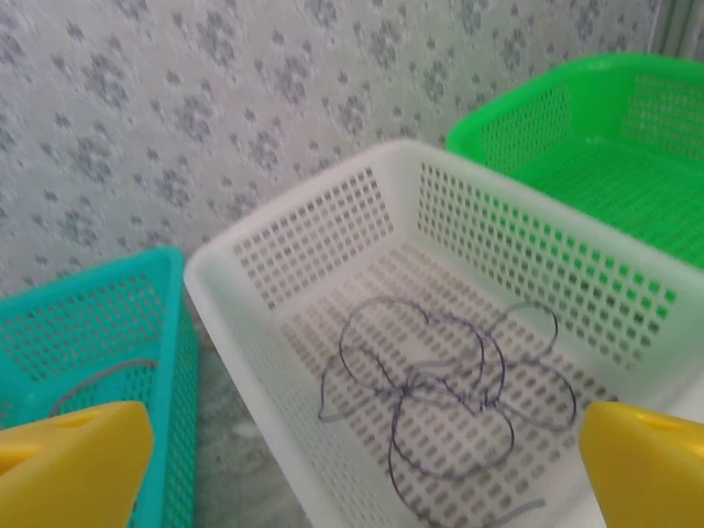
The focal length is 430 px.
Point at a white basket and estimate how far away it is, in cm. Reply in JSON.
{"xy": [319, 235], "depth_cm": 44.4}
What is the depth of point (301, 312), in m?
0.446
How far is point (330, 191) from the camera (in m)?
0.434
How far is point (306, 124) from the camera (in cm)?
51.8
